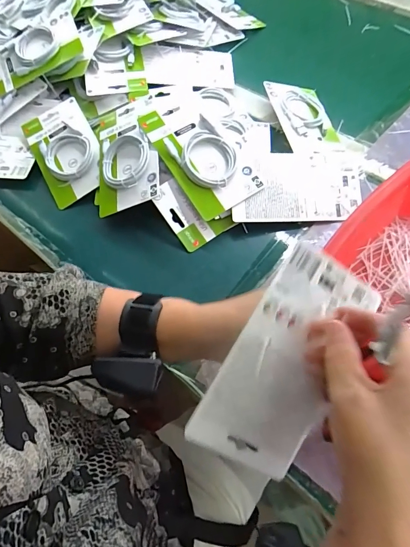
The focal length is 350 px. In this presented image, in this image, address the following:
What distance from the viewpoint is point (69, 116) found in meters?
0.56

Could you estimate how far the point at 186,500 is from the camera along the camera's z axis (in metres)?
0.40

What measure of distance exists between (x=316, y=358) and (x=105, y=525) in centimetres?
19.1

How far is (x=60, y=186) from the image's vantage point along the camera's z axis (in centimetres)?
52.7

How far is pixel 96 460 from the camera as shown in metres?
0.30

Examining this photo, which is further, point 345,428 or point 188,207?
point 188,207

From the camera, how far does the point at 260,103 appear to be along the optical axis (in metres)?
0.61

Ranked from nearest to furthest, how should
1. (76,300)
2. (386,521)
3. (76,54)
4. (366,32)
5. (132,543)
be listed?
1. (386,521)
2. (132,543)
3. (76,300)
4. (76,54)
5. (366,32)

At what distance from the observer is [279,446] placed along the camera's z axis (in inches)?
11.39

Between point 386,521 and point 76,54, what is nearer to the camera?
point 386,521

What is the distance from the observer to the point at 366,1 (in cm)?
75.7

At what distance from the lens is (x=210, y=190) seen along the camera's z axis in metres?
0.47

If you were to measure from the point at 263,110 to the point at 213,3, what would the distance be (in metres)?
0.30

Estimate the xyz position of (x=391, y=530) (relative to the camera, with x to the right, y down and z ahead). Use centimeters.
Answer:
(10.5, 14.5, 19.5)

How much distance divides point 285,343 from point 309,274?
0.195 ft

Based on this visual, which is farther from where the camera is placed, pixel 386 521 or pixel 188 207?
pixel 188 207

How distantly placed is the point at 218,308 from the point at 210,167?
24.0 cm

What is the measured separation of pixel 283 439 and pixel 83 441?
0.582ft

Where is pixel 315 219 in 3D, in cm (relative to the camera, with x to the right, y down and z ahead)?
(15.0, -7.4, 47.1)

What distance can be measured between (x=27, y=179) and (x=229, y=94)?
36.7 centimetres

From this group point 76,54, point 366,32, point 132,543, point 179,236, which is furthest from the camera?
point 366,32

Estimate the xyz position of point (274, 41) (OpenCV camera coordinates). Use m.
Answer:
(0.144, -0.478, 0.713)

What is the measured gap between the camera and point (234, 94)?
0.61 m
